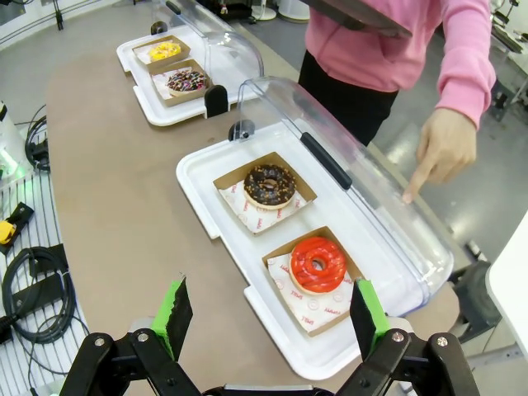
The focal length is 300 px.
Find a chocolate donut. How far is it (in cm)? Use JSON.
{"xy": [268, 183], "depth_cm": 53.8}
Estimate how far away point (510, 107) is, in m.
2.705
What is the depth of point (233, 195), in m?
0.535
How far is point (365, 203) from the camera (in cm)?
33.3
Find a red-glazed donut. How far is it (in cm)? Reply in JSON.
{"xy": [316, 249], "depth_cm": 46.3}
